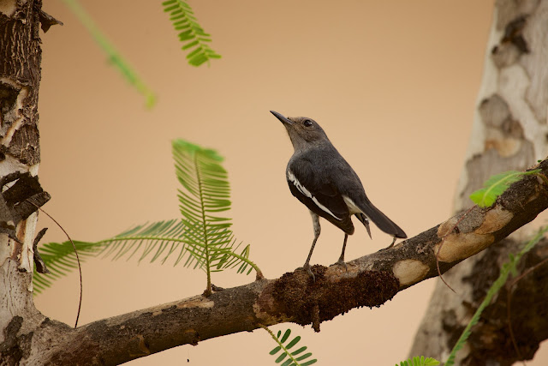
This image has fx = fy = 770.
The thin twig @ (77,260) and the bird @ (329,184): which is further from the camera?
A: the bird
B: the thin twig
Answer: A
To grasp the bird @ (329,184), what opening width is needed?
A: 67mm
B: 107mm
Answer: A
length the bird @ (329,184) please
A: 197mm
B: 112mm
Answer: A
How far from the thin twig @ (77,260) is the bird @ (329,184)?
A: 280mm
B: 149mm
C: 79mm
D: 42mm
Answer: A
